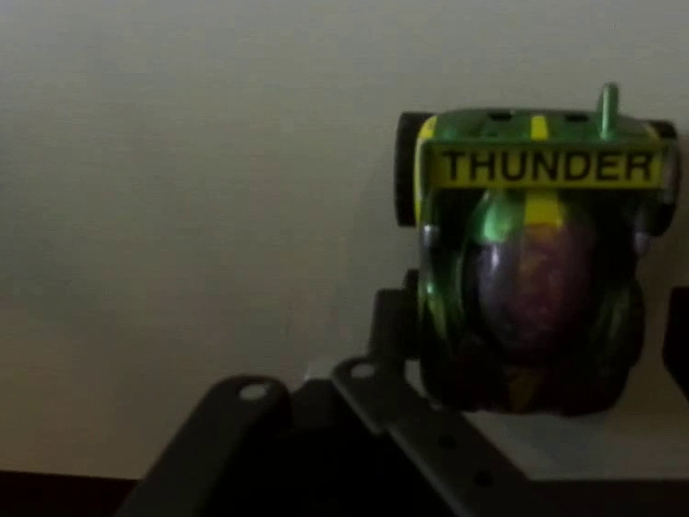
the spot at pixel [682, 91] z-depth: 0.160 m.
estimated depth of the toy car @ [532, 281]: 0.128 m.
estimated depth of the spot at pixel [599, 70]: 0.163 m.
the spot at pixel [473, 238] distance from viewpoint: 0.134 m.
